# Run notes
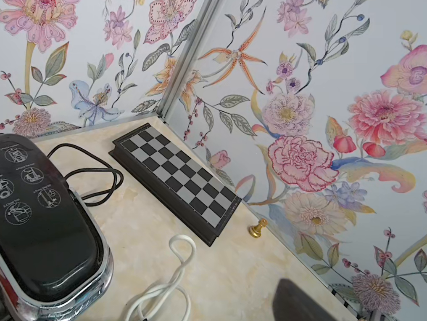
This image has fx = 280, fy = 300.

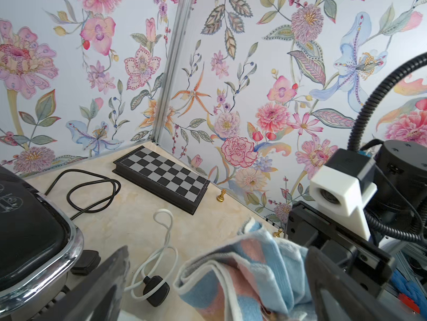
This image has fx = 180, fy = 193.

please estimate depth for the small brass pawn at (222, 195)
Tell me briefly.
Looks like 70.4cm.
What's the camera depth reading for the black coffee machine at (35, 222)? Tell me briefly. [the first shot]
22.3cm.
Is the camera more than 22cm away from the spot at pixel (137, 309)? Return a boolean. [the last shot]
True
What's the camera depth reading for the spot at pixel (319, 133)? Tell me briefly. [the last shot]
The camera is 62.0cm from the spot at pixel (319, 133).
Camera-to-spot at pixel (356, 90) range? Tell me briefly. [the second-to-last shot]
Somewhere near 70.7cm.
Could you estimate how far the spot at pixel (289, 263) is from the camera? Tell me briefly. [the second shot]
13.7cm or so.
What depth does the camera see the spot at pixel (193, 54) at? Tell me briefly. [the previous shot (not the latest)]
The spot at pixel (193, 54) sits about 86.7cm away.
